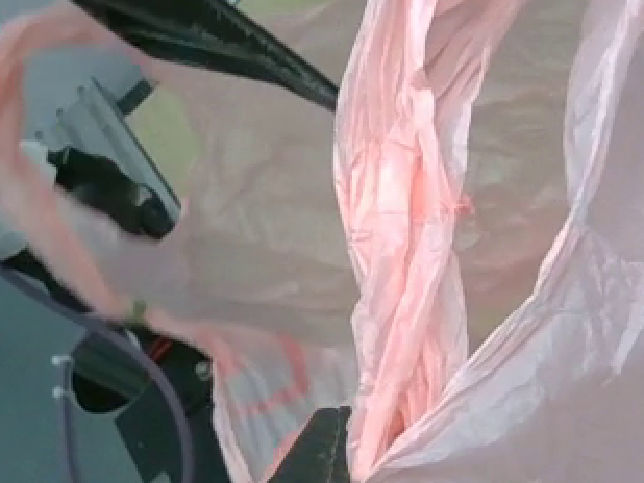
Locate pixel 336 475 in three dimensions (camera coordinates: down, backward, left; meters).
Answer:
(0.028, -0.107, -0.002)

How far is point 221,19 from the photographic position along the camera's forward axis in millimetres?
259

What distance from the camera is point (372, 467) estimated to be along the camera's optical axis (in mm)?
112

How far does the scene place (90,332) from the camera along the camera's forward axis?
0.70m

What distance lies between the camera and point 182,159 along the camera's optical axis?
767 mm

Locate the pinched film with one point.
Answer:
(401, 390)

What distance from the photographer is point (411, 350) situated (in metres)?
0.12

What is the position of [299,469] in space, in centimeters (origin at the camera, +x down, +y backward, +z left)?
(2.8, -11.0, 0.3)

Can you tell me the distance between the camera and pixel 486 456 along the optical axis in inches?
4.12

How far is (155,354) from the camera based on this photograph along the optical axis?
66.4cm

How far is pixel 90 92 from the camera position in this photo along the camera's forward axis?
0.88 m
